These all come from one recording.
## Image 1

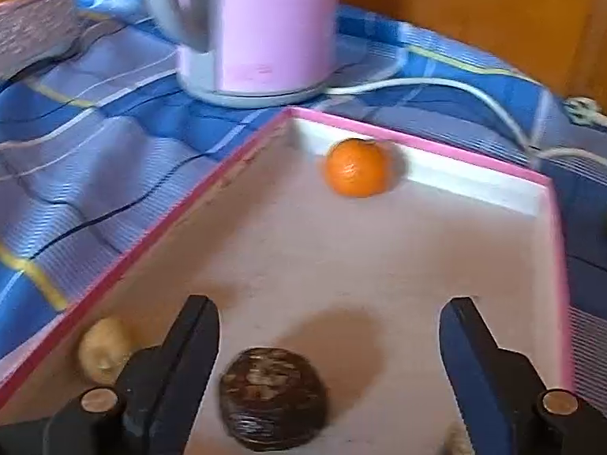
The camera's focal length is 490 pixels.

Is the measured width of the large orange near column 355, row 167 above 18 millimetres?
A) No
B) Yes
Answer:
B
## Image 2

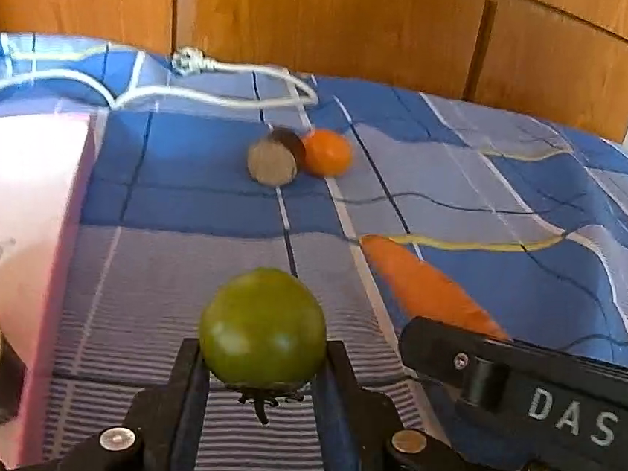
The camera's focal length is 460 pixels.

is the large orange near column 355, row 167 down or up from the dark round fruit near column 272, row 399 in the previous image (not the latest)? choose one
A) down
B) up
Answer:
B
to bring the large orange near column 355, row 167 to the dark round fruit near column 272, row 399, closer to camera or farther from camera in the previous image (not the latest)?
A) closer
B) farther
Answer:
A
